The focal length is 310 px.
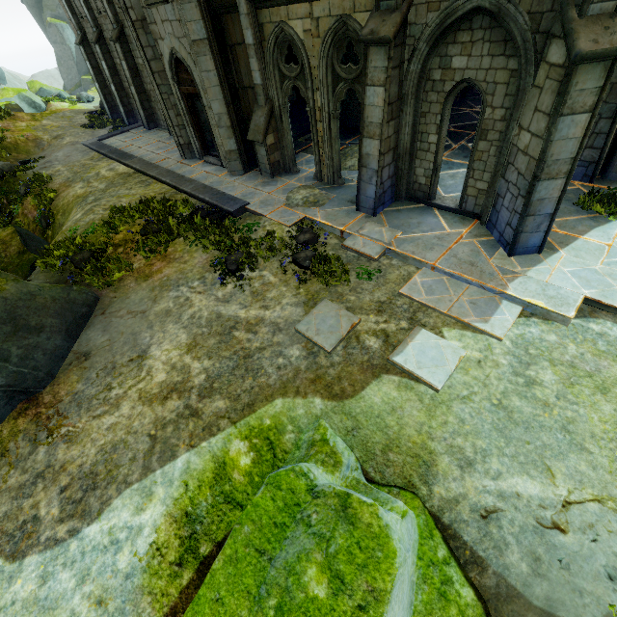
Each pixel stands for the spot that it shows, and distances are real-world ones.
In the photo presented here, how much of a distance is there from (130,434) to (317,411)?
3466mm

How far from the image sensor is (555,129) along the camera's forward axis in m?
5.39

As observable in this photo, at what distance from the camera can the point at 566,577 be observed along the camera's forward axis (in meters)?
3.67

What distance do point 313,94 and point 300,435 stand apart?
9261mm

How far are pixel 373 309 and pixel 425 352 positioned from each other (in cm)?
150

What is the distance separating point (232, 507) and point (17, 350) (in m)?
5.60

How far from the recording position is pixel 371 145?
7848 millimetres

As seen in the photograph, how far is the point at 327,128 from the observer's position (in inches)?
372

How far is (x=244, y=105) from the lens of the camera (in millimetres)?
11469

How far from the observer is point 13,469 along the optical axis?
5.48 meters

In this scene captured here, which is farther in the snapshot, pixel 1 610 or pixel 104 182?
pixel 104 182

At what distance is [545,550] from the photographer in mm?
3834

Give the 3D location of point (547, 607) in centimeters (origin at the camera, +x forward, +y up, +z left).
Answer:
(362, -351, -280)

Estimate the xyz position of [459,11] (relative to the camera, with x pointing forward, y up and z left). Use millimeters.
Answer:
(5863, 5653, -2868)

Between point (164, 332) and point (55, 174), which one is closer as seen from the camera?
point (164, 332)

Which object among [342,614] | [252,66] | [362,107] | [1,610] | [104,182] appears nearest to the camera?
[342,614]

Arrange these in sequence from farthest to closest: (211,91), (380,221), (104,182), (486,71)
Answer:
(104,182) > (211,91) > (380,221) > (486,71)

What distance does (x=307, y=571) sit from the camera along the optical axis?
3070mm

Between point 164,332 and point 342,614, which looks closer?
point 342,614

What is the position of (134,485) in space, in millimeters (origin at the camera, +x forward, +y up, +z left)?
(5031, -2885, 2838)

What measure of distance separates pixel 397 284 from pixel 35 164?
20.3m

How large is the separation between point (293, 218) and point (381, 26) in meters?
4.76

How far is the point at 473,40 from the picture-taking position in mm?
6137
